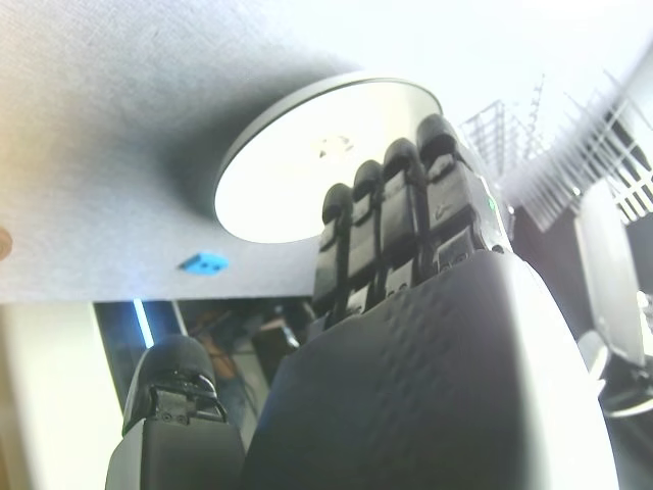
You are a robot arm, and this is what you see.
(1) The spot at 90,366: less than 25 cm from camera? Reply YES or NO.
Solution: NO
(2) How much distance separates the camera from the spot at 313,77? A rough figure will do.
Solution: 20 cm
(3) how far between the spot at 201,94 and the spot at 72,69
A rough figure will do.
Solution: 6 cm
